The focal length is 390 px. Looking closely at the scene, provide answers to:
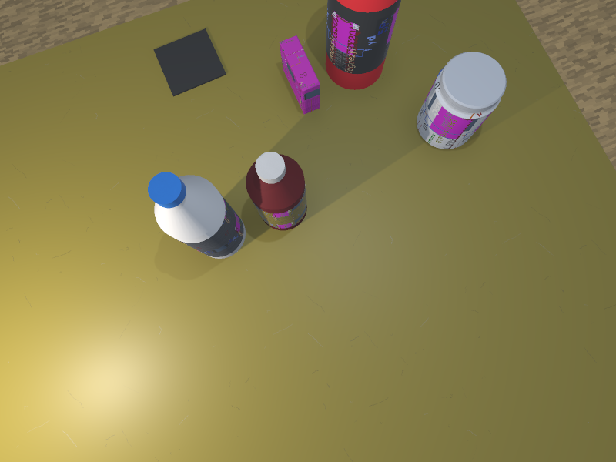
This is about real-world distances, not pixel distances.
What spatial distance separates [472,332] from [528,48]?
17.15 inches

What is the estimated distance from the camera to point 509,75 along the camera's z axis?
588mm

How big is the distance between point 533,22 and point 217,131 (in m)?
1.47

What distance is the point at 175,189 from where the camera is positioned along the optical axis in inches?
13.60

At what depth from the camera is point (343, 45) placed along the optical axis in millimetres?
499

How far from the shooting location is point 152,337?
521 millimetres

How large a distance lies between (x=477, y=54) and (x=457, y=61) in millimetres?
26

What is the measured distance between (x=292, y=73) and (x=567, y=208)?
0.42 meters

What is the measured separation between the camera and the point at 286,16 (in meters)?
0.62

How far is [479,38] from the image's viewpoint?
0.60m

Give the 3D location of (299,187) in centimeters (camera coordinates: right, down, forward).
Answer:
(-0.9, -4.9, 43.6)

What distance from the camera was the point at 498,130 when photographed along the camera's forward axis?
57.0cm

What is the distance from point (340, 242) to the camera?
54.2 cm

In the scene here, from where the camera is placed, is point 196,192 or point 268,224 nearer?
point 196,192

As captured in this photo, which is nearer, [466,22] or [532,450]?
[532,450]

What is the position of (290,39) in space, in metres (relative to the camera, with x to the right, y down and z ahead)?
(-0.024, -0.263, 0.537)

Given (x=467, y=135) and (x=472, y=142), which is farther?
(x=472, y=142)
